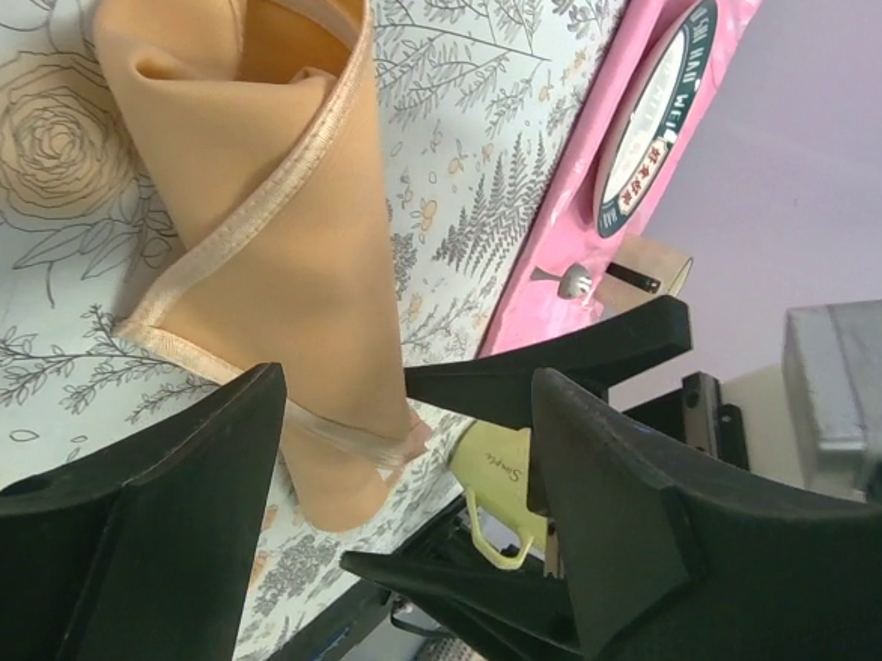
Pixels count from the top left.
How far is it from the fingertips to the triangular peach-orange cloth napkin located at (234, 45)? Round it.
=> About 0.09 m.
